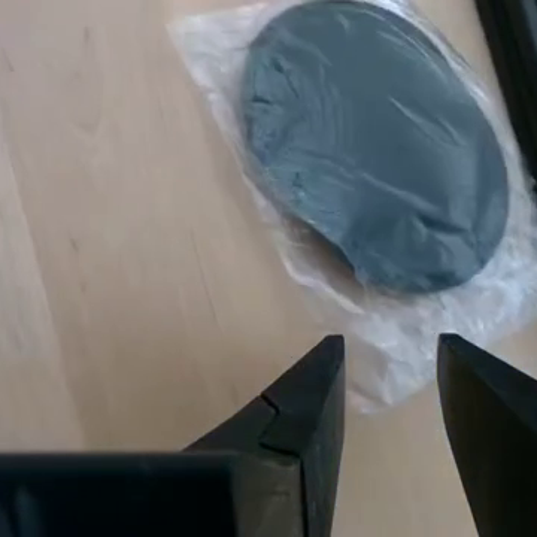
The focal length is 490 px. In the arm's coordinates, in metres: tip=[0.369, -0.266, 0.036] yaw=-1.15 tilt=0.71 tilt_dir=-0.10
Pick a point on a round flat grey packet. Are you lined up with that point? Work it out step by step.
Round flat grey packet: pixel (376, 142)
Where the gripper would land if lowered straight down: (333, 361)
Gap right in the picture ≈ 0.008 m
Gap up in the picture ≈ 0.064 m
Picture right, in the arm's axes = (cos(yaw), sin(yaw)) = (cos(-1.15), sin(-1.15)) = (0.408, -0.913)
Picture up, in the arm's axes = (-sin(yaw), cos(yaw)) = (0.913, 0.408)
Move = gap right · picture right + gap up · picture up = 0.008 · (0.408, -0.913) + 0.064 · (0.913, 0.408) = (0.062, 0.019) m
Target = tip + move = (0.369, -0.266) + (0.062, 0.019) = (0.431, -0.247) m
Length of the move = √(0.062² + 0.019²) = 0.065 m
Lined up (within 0.02 m)? 0.065 ≥ 0.02, so no
